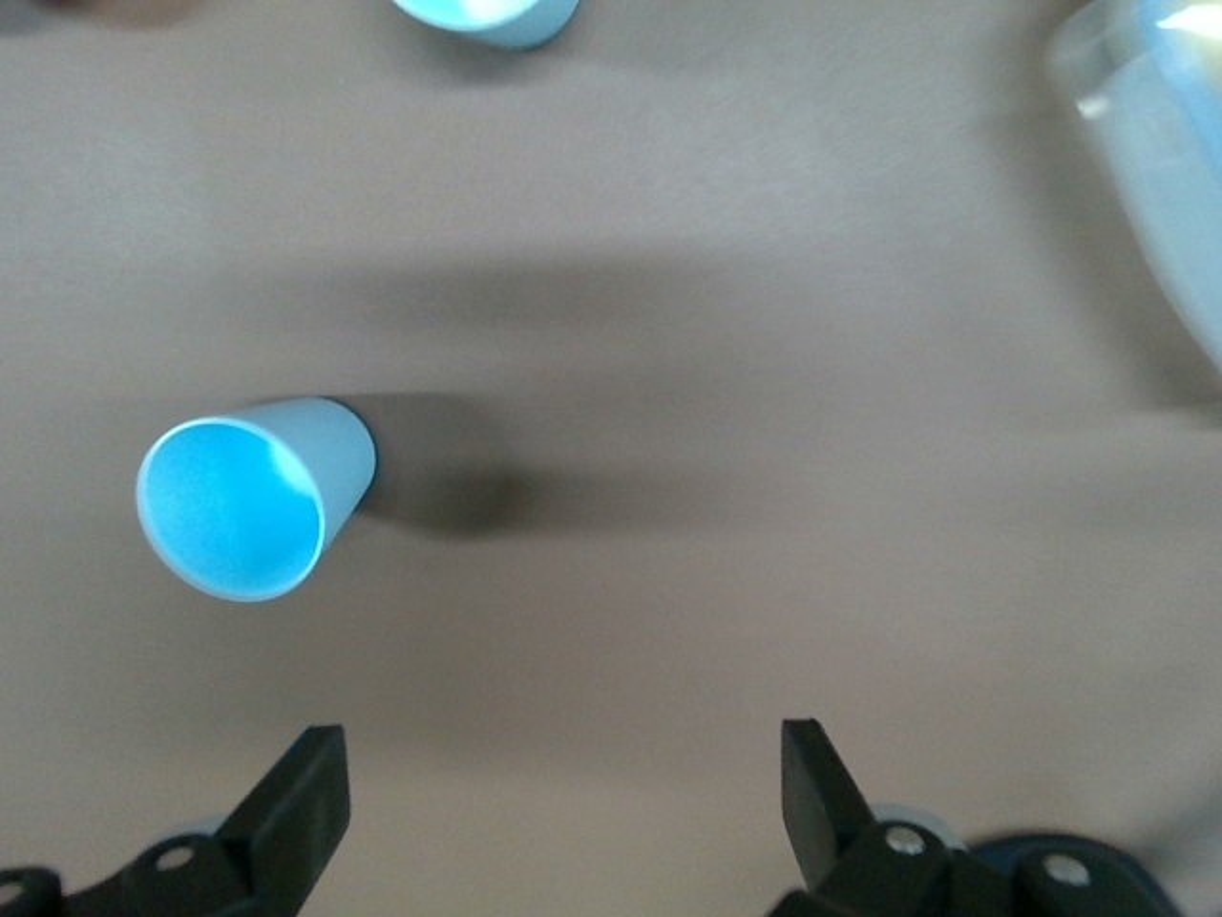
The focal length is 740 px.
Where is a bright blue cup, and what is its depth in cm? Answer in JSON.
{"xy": [249, 491], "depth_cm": 35.1}
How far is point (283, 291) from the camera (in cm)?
33.8
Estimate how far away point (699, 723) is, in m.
0.40
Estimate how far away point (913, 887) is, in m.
0.09
